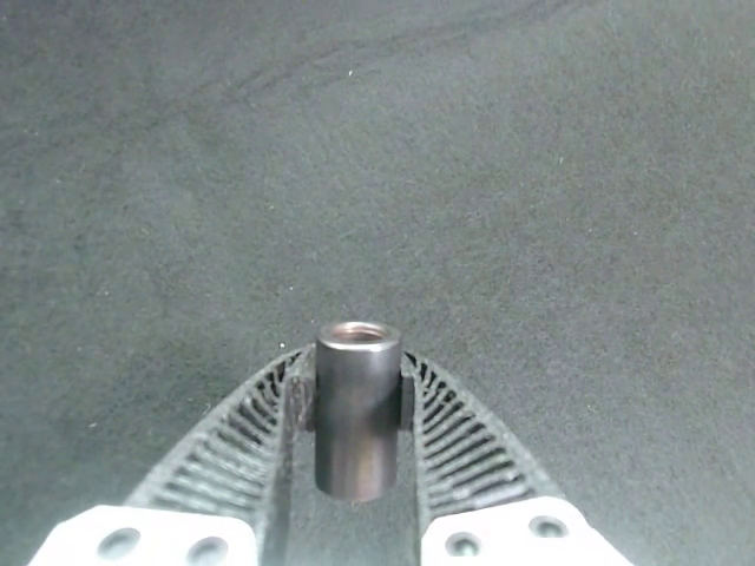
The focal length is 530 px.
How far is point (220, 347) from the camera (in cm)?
17.0
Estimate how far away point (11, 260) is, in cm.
16.9
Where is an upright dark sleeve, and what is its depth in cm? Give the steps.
Location: (356, 426)
Opposite edges: (315, 412), (399, 412)
Size in the image = 399 − 315 = 84 px
Real size ≈ 1.9 cm
Distance = focal length × real size / size in the image = 530 × 1.9 / 84 = 12.0 cm
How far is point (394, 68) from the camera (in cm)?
23.1
